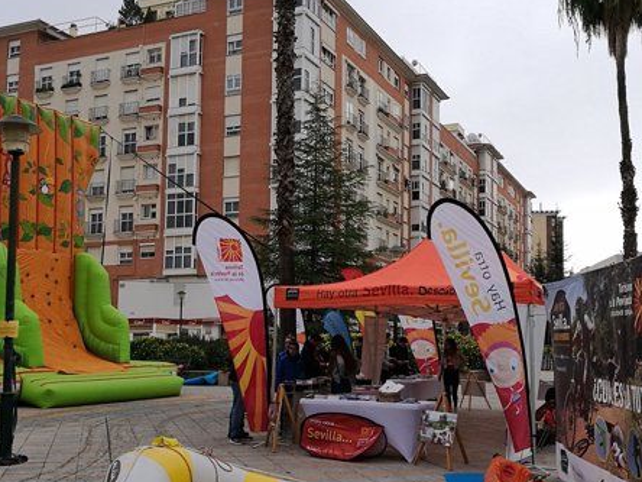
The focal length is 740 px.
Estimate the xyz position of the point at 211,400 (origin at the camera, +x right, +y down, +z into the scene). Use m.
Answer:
(-2.65, 3.87, 18.00)

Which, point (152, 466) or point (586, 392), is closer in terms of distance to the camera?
point (152, 466)

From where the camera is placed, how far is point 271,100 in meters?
44.0

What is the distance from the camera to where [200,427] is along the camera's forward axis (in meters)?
12.8

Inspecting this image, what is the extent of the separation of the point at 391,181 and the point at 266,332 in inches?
1690

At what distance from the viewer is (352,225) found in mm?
24508

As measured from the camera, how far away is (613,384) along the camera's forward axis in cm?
615

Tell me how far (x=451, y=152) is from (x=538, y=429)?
57.8 metres

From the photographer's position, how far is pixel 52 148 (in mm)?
19281

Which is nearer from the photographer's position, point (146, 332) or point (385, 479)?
point (385, 479)

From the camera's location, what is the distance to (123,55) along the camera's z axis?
4943 cm

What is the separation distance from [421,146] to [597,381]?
172ft

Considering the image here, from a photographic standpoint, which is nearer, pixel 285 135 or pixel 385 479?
pixel 385 479

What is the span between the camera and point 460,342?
27934mm

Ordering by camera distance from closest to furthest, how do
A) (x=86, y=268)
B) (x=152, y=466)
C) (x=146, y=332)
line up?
(x=152, y=466) → (x=86, y=268) → (x=146, y=332)

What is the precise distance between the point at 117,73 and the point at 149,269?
13.3 m

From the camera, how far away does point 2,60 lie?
53530 mm

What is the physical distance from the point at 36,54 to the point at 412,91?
1070 inches

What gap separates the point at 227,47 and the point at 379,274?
37.3 meters

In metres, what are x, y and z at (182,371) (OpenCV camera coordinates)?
(-4.58, 4.34, 24.70)

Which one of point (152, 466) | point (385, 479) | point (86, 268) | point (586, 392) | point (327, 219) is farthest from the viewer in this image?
point (327, 219)

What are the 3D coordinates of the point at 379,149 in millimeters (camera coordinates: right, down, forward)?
(4069, -6261, 51657)

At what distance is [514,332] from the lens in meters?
8.16
